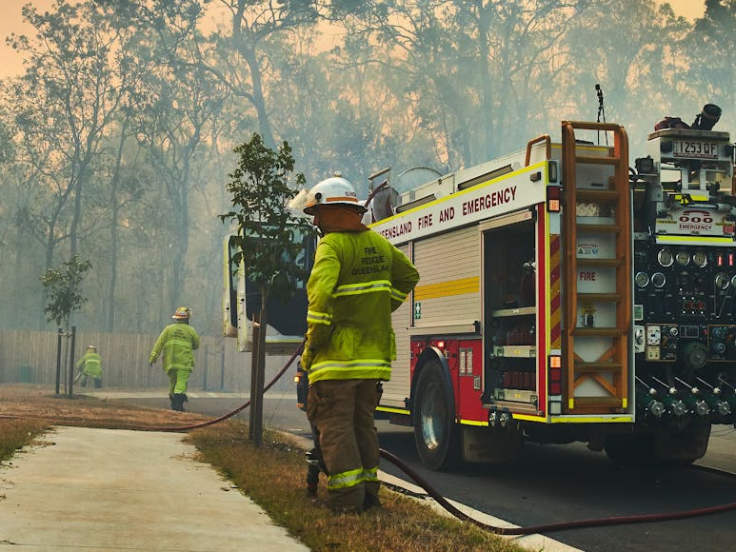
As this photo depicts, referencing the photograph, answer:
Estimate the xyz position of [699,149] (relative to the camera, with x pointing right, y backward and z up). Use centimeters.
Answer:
(281, -971, 107)

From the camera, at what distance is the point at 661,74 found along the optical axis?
53027 millimetres

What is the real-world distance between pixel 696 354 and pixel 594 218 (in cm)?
139

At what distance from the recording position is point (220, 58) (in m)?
52.5

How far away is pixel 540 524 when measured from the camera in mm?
7674

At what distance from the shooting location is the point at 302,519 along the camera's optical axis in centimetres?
680

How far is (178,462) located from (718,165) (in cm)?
545

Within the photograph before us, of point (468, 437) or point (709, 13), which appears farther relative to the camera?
point (709, 13)

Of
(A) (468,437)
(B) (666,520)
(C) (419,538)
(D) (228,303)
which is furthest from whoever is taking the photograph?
(D) (228,303)

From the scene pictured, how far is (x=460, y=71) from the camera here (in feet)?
161

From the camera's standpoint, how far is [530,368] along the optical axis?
31.2 ft

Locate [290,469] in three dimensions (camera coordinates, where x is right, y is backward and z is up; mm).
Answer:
(-644, -9442, -1616)

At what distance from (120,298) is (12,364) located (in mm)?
28431

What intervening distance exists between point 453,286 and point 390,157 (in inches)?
1821

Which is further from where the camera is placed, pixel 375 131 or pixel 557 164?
pixel 375 131

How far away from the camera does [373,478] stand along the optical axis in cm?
732

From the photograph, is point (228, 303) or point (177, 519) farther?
point (228, 303)

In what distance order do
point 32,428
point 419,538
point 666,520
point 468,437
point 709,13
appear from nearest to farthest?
point 419,538
point 666,520
point 468,437
point 32,428
point 709,13

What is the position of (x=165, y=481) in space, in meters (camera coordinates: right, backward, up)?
(-1.56, -8.66, -1.58)

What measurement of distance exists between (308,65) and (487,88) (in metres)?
11.1

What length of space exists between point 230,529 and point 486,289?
14.2 ft

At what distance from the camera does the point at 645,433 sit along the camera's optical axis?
11.1 metres

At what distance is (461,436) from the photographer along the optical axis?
34.8 ft
